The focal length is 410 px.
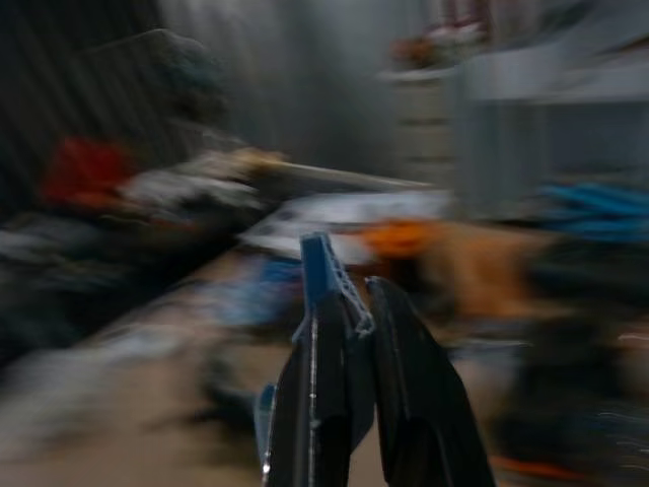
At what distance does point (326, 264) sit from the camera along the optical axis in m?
0.13

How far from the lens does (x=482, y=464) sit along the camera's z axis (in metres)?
0.06

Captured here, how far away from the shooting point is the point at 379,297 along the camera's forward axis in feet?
0.31

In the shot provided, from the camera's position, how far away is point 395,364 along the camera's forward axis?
0.243 ft

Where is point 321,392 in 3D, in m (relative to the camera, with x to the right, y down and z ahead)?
(-0.001, 0.027, 0.071)

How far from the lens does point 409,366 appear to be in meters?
0.07

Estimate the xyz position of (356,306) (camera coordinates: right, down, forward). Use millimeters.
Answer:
(7, 17, 99)

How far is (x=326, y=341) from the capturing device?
8.1 cm

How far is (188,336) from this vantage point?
2.020ft

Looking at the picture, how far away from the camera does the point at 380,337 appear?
8.1 cm

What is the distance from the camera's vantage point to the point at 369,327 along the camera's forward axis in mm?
89
